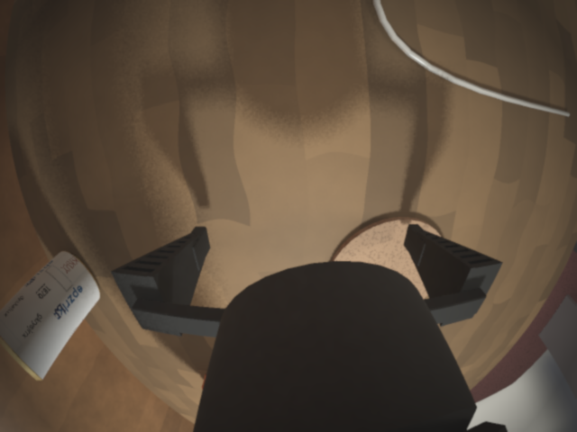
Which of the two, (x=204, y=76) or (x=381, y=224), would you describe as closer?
(x=204, y=76)

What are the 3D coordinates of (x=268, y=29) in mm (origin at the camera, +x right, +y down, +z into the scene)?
(-10, -93, 89)

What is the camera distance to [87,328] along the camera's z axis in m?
0.32

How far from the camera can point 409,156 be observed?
0.375ft

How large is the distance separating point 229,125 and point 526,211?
0.23 meters

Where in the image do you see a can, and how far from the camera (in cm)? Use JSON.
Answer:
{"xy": [59, 307], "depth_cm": 11.7}

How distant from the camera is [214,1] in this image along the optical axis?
81 mm

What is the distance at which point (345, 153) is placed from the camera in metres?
0.12

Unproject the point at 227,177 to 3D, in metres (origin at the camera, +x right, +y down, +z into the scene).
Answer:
(-0.034, -0.021, 0.124)

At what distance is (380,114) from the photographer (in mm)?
106

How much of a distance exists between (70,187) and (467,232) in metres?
0.31

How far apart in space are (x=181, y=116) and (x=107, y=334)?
0.31 metres

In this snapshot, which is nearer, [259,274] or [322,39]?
[322,39]

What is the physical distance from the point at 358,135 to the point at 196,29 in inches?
4.12

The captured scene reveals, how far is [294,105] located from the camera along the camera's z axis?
0.11 metres

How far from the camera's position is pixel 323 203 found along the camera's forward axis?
0.423 ft

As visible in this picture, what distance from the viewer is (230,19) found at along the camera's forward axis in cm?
8.6
